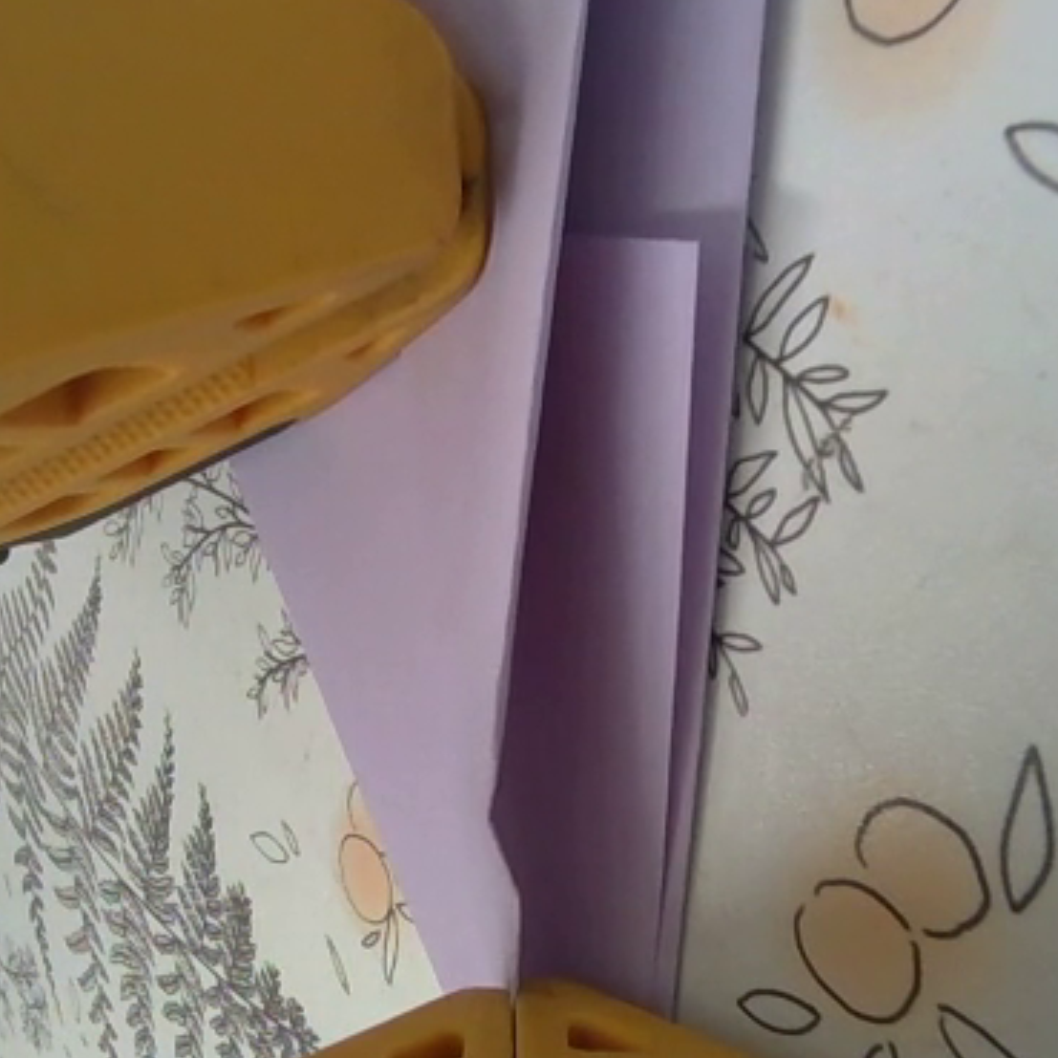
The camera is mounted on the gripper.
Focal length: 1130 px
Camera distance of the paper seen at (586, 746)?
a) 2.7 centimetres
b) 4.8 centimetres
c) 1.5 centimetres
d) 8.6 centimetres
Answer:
d
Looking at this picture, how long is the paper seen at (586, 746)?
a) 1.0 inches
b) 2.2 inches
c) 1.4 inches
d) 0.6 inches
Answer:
b
